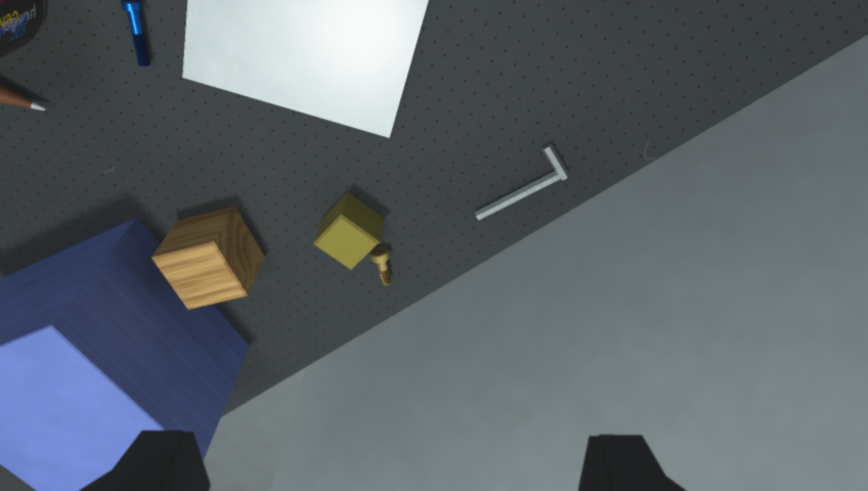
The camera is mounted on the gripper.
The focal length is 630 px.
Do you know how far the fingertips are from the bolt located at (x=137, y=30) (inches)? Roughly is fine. Approx. 10 inches
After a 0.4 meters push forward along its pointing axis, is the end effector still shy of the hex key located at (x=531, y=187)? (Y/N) N
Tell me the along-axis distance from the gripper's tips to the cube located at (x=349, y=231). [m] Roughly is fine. Approx. 0.20 meters
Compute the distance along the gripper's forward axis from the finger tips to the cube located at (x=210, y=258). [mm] Approx. 192 millimeters
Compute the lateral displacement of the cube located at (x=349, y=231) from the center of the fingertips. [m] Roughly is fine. 0.04 meters left
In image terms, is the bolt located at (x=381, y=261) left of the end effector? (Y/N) Y
